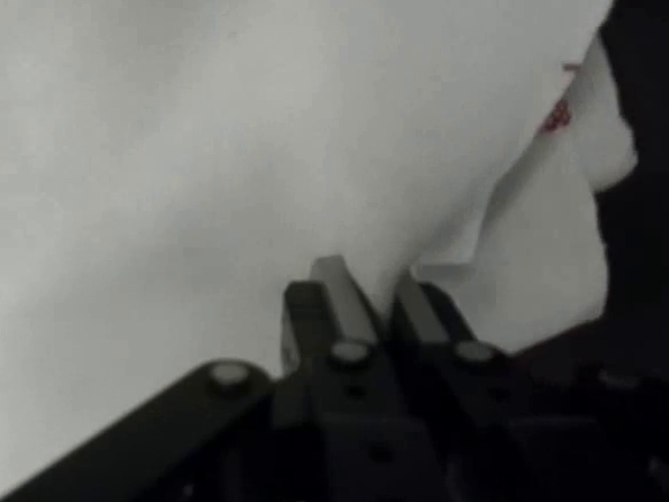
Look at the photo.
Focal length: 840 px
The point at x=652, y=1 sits 0.182 meters from the camera.
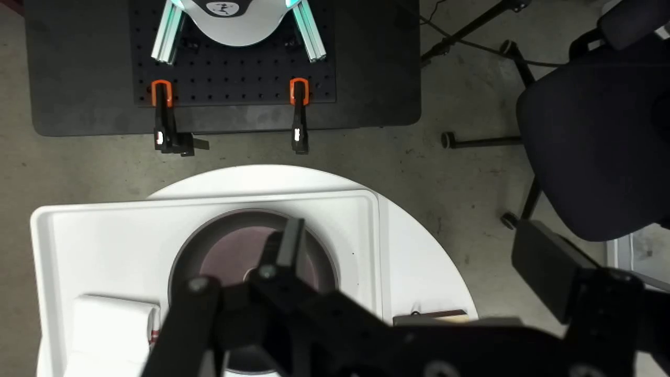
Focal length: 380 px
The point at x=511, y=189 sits 1.504 meters from the camera.
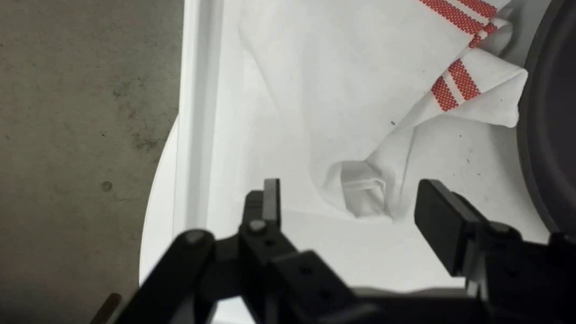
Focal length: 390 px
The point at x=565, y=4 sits 0.258 meters from the camera.
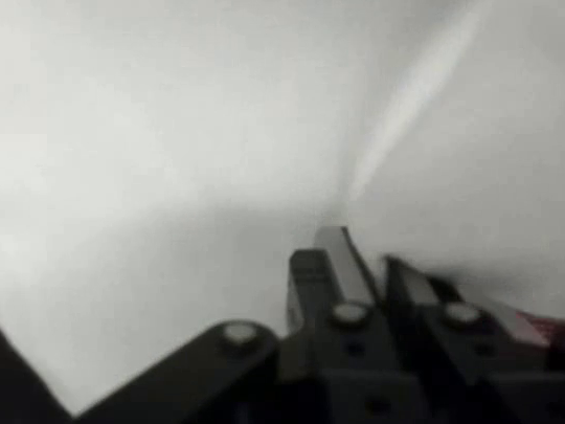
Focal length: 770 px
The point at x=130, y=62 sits 0.184 meters from the camera.
